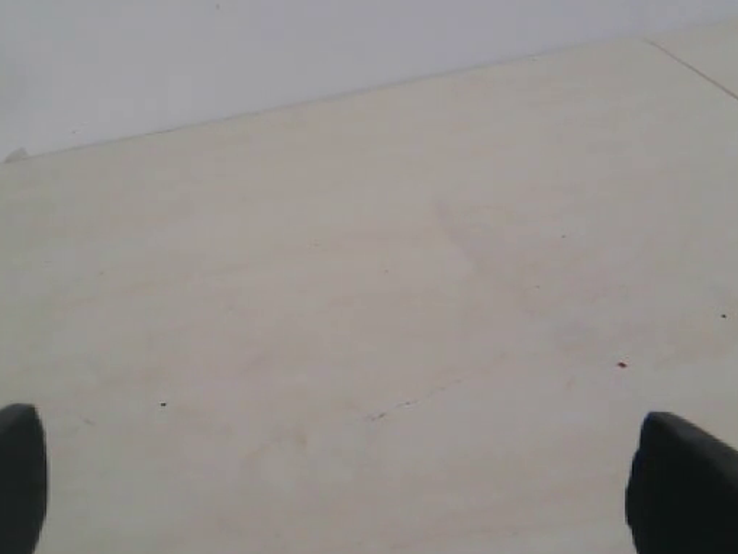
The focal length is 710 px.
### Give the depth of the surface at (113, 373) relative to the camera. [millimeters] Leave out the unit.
394

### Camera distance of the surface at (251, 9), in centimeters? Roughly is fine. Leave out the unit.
60

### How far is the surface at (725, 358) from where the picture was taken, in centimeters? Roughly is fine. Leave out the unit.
34

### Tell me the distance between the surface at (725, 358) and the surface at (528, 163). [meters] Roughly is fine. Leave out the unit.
0.22

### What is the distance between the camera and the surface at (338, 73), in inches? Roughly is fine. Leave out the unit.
26

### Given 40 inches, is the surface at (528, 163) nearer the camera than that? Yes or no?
Yes.

